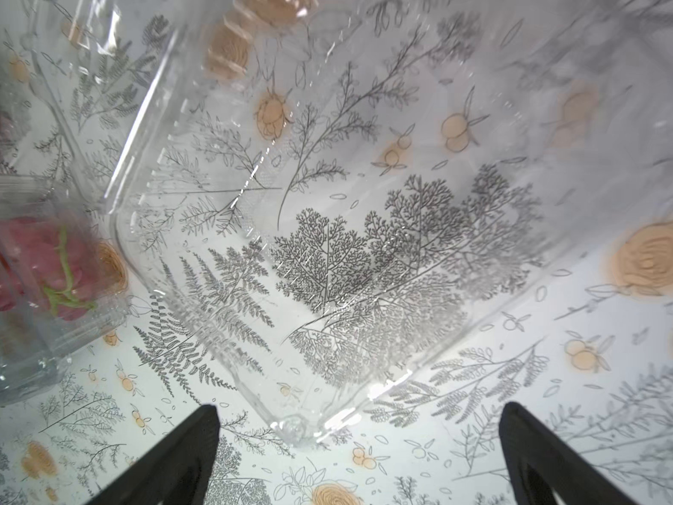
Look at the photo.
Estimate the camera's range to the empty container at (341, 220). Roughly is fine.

156 millimetres

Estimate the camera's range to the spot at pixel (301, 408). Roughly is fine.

200 millimetres

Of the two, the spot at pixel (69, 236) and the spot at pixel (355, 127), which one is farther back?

The spot at pixel (69, 236)

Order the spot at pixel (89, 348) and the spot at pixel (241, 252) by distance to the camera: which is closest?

The spot at pixel (241, 252)

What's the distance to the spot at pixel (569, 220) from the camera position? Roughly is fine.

120 millimetres

